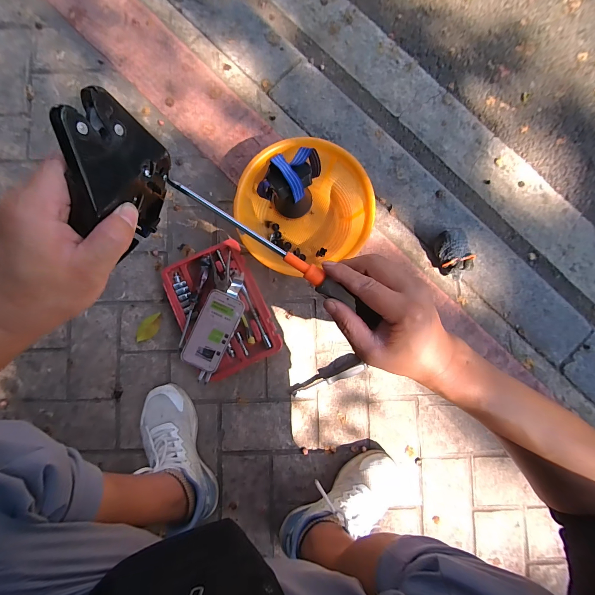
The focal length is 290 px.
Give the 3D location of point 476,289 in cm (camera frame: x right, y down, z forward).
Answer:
(40.9, -1.8, 66.6)

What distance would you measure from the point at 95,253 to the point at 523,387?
380mm

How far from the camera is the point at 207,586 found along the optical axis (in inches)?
10.78

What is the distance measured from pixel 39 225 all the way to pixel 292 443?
59.2 cm

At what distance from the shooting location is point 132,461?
0.623m

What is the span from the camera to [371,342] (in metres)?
0.255

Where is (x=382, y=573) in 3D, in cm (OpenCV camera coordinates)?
(8.8, 28.6, 30.0)

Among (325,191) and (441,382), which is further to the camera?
(325,191)

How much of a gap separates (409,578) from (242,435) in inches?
16.71

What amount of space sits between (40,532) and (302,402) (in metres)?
0.435

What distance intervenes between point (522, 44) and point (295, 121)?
71.7 cm

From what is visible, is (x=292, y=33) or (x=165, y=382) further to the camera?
(x=292, y=33)

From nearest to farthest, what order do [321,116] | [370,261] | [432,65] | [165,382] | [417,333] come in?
1. [417,333]
2. [370,261]
3. [165,382]
4. [321,116]
5. [432,65]

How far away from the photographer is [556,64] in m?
0.827

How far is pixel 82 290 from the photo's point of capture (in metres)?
0.200

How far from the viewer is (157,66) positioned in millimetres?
687

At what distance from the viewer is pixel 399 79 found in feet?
2.624

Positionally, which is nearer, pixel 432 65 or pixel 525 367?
pixel 525 367

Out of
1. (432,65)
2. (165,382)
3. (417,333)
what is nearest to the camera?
(417,333)

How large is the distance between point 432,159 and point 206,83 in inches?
23.34

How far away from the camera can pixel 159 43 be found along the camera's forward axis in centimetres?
69.5

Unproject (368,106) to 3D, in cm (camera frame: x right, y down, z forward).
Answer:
(19.1, -51.4, 78.7)

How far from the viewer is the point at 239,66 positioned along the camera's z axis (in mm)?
698
